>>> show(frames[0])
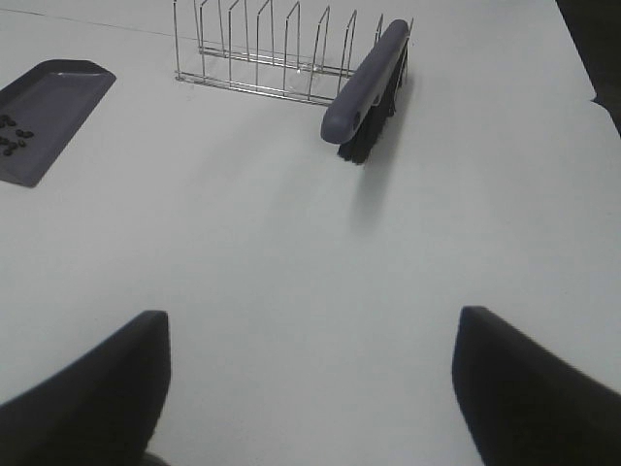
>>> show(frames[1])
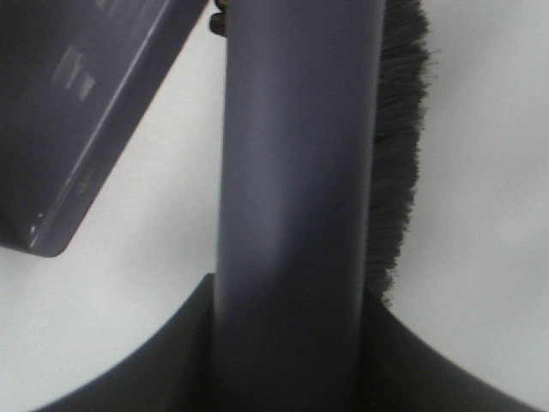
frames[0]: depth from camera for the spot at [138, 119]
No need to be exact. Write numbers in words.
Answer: Five hundred ninety millimetres.
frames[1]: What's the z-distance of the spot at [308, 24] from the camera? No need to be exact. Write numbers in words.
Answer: Ninety-two millimetres.
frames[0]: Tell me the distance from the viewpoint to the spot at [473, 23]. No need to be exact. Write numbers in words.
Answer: Eight hundred forty-nine millimetres.
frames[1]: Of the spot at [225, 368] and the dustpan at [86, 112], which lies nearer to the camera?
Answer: The spot at [225, 368].
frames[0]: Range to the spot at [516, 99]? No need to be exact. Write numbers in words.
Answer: Six hundred ninety millimetres.
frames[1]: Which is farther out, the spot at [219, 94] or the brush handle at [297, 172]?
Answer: The spot at [219, 94].
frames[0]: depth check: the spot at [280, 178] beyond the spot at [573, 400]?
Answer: Yes.
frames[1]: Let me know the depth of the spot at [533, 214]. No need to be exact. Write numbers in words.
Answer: One hundred sixty-five millimetres.
